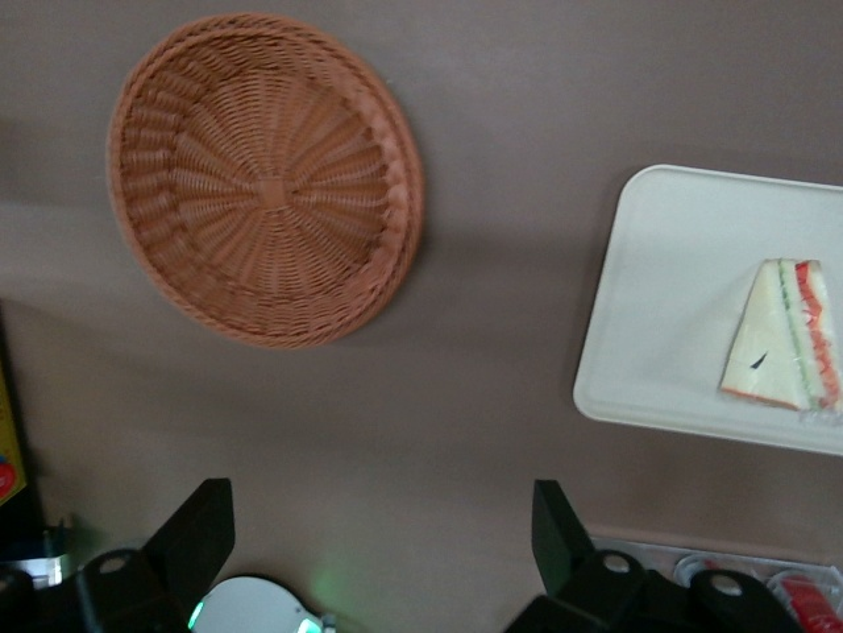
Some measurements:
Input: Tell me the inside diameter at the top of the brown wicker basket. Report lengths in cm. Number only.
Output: 27.4
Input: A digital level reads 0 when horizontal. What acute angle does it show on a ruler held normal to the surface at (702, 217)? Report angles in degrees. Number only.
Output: 90
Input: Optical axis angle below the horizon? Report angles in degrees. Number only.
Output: 69
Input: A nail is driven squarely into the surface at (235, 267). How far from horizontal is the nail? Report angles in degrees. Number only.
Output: 87
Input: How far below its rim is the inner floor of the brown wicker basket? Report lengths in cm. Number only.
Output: 4.2
